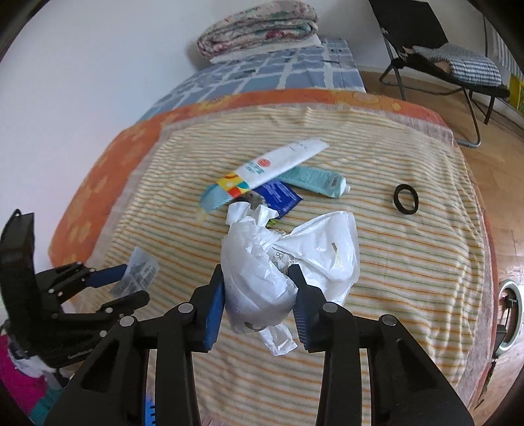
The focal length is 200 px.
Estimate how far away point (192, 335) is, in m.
0.063
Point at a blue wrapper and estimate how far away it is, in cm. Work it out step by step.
Pixel: (281, 199)
Endpoints: (266, 182), (290, 209)
Span in pixels = √((290 − 266)² + (209 − 182)²) = 36 px
Actual span ≈ 4.0 cm
Depth = focal length × actual span / span in pixels = 200 × 4.0 / 36 = 22.2 cm
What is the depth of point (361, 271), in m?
0.170
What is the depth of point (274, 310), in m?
0.093
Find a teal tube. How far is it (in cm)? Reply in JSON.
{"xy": [326, 182], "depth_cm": 22.1}
